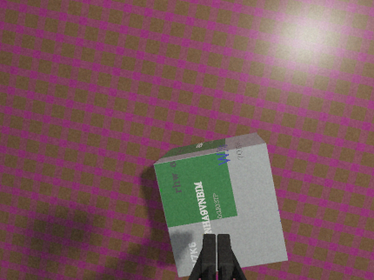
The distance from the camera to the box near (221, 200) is 203 millimetres.
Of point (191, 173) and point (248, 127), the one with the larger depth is point (248, 127).
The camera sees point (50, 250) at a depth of 320 millimetres.
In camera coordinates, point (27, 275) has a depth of 330 millimetres.
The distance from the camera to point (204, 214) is 207 millimetres.
